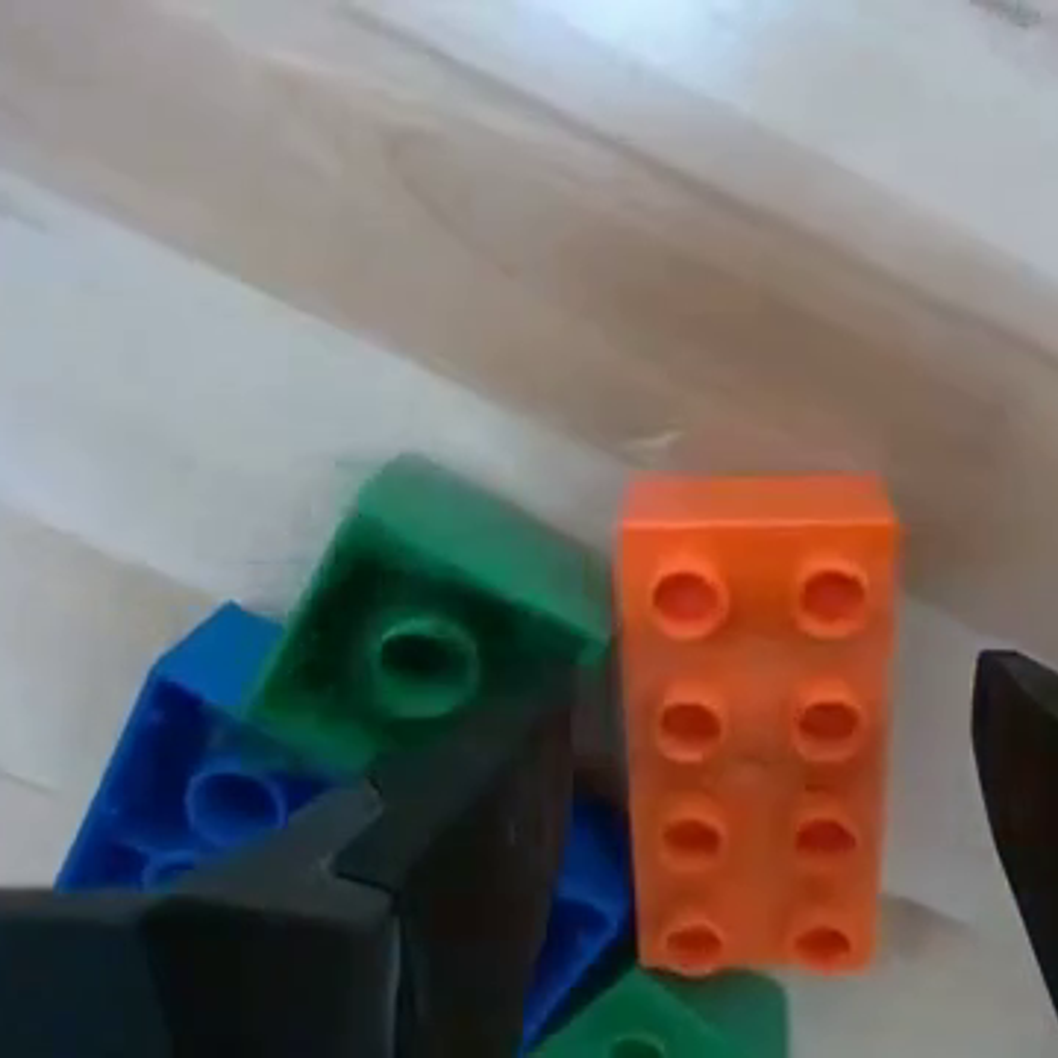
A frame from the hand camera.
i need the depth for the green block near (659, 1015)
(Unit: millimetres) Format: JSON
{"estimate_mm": 131}
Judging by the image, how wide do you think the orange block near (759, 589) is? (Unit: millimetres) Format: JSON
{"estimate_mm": 30}
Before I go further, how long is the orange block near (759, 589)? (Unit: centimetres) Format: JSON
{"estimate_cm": 6.2}
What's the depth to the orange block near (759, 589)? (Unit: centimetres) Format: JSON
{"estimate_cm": 10.5}
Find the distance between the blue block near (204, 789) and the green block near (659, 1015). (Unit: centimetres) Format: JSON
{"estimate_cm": 6.8}
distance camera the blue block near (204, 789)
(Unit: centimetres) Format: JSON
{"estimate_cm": 11.7}
